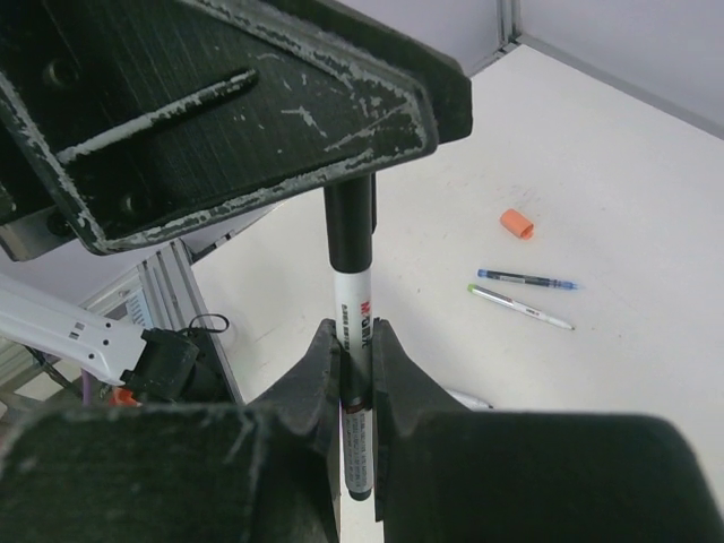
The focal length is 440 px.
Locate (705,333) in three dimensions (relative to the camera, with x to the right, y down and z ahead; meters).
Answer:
(0.353, 0.061, 0.450)

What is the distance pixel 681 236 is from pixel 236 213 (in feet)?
1.891

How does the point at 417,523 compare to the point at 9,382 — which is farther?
the point at 9,382

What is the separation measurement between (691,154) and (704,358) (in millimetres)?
279

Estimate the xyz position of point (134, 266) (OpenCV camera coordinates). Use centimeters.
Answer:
(-41.0, -1.5, 78.2)

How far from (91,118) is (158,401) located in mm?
454

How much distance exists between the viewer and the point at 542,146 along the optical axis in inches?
25.25

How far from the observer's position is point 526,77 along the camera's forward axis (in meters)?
0.726

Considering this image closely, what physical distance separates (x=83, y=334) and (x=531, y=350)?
0.474 meters

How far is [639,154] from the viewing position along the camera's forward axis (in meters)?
0.584

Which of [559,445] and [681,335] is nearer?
[559,445]

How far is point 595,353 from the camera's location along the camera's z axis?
0.473 m

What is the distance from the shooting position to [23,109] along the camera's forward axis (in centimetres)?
8.8

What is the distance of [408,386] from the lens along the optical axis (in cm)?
8.7

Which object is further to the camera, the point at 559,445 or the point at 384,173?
the point at 384,173

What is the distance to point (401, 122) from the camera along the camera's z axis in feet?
0.246

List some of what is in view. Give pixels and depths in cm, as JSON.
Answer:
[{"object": "white pen", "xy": [352, 292], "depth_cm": 11.1}]

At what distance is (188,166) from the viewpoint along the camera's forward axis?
0.097m
